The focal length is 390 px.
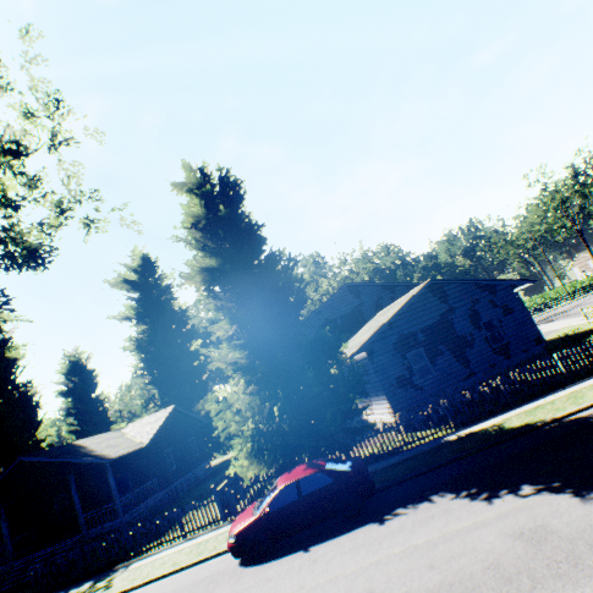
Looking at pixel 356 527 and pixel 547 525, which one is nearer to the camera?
pixel 547 525

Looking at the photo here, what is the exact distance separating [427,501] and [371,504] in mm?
2156

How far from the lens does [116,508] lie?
23.2 meters

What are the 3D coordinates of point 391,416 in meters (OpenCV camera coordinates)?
(4.74, 6.04, 19.87)

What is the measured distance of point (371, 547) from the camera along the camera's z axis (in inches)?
376

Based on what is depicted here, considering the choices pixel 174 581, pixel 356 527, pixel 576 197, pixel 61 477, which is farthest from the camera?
pixel 576 197

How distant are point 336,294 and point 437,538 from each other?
2347 cm

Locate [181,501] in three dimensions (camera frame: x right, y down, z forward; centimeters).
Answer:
(-800, 1428, 2719)

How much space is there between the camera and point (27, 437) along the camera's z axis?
32.6 m

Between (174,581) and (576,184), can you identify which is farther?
(576,184)

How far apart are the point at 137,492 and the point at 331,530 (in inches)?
868

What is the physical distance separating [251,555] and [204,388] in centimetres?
3081

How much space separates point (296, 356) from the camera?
17.5 metres

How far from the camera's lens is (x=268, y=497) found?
40.7 ft

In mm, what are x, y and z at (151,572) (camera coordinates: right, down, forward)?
(-5264, 9982, 14168)

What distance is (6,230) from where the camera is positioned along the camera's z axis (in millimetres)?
8099

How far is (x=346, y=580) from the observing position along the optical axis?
855cm

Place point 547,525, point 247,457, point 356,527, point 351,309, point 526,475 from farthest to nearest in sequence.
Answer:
point 351,309, point 247,457, point 356,527, point 526,475, point 547,525

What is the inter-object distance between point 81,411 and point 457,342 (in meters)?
38.5

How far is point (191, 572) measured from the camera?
506 inches

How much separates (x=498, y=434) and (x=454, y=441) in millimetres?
1720

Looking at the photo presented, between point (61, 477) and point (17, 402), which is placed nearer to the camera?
point (61, 477)

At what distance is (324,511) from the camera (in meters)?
11.9
